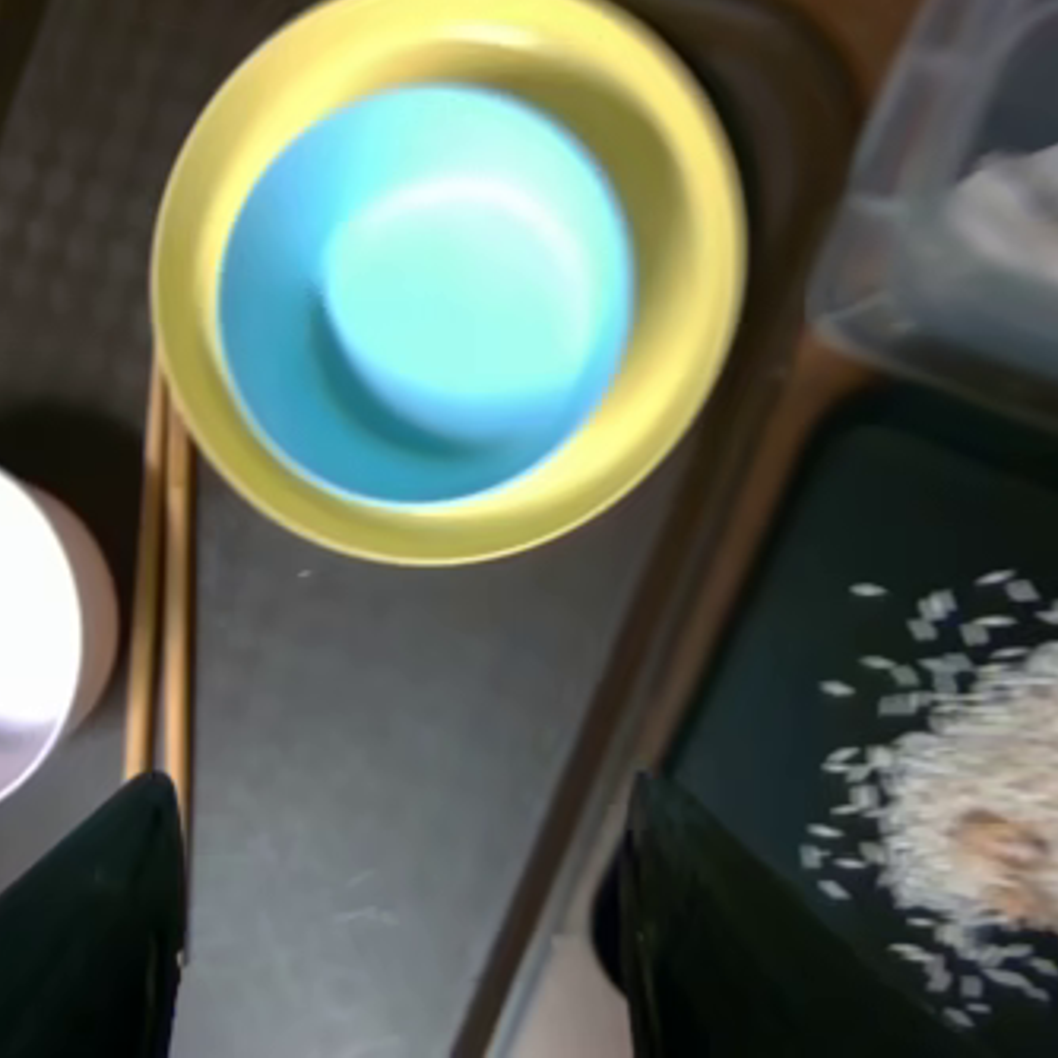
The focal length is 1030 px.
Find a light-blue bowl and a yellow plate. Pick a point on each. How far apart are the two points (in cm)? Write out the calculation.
Light-blue bowl: at (422, 308), depth ≈ 33.6 cm
Yellow plate: at (508, 30), depth ≈ 32.4 cm
Offset across the image ≈ 9.1 cm
Depth offset = 33.6 - 32.4 = 1.2 cm
Total distance = √(offset across the image² + depth offset²) = √(9.1² + 1.2²) = 9.2 cm
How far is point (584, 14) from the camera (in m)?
0.312
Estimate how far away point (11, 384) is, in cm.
37.7
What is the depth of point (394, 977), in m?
0.336
